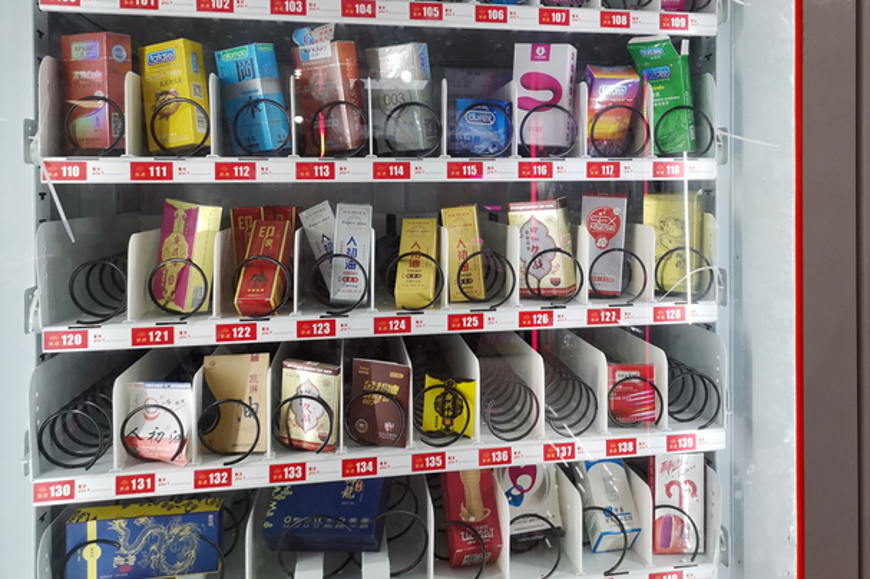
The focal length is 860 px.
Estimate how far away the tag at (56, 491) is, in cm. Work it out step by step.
Edge pixels: (33, 493), (74, 490)
Physical size ≈ 4.0 cm
Size in the image = √((74 - 33)² + (493 - 490)²) = 41 px
Depth = focal length × physical size / size in the image = 860 × 4.0 / 41 = 83.9 cm
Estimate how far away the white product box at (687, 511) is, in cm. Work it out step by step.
Edge pixels: (677, 453), (676, 554)
Physical size ≈ 12.5 cm
Size in the image = √((677 - 676)² + (554 - 453)²) = 101 px
Depth = focal length × physical size / size in the image = 860 × 12.5 / 101 = 106.4 cm
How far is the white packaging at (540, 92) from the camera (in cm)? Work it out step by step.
Edge pixels: (545, 43), (543, 156)
Physical size ≈ 14.0 cm
Size in the image = √((545 - 543)² + (156 - 43)²) = 113 px
Depth = focal length × physical size / size in the image = 860 × 14.0 / 113 = 106.5 cm
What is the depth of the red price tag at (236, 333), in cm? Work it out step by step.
Edge pixels: (215, 333), (257, 331)
Physical size ≈ 4.4 cm
Size in the image = √((257 - 215)² + (333 - 331)²) = 42 px
Depth = focal length × physical size / size in the image = 860 × 4.4 / 42 = 90.1 cm
